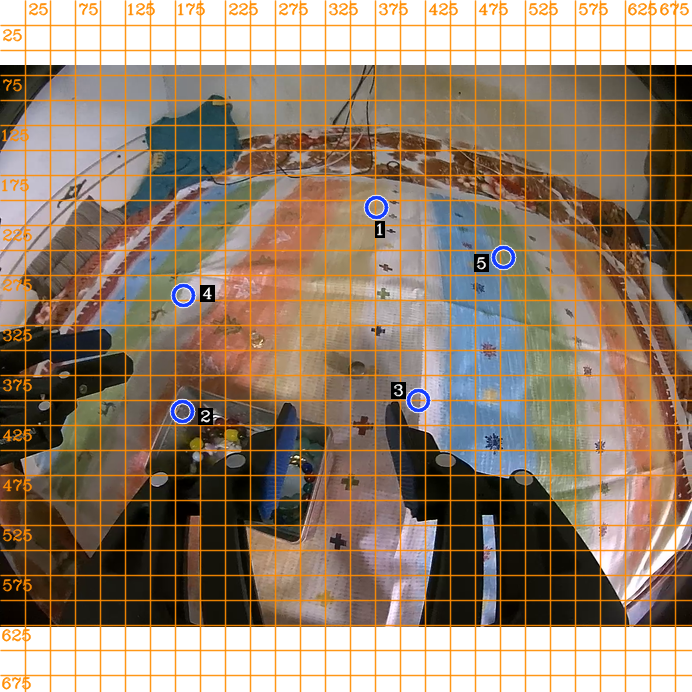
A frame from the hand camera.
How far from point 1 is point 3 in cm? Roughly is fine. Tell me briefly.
40cm
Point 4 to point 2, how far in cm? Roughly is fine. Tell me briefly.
Looks like 22cm.
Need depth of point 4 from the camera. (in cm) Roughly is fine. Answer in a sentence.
Its depth is about 35cm.
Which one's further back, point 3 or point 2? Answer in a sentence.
Point 3 is deeper.
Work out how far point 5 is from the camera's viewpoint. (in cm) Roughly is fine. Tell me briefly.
About 41cm.
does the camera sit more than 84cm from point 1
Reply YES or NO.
NO.
